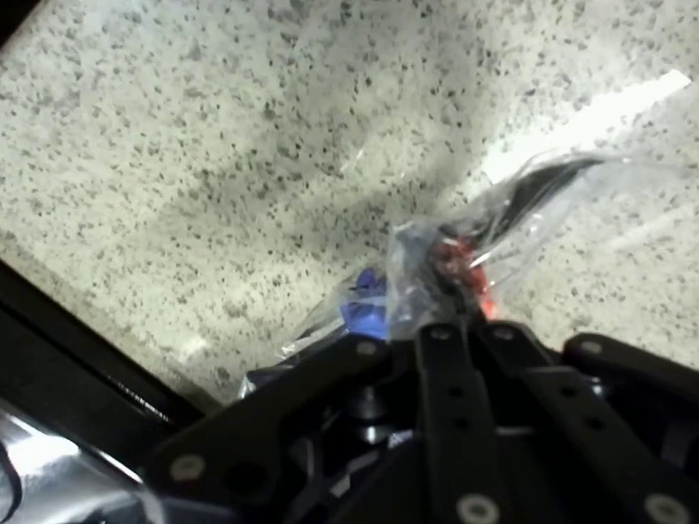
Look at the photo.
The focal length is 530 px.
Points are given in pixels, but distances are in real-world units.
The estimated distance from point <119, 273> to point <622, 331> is 11.5 in.
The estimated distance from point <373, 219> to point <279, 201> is 2.0 in.
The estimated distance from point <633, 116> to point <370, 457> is 7.8 in.
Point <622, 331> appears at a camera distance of 12.0 in.
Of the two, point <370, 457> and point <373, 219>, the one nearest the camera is point <370, 457>.
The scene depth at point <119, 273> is 12.2 in.
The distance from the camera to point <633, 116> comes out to 9.3 in.
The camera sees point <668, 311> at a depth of 11.6 in.
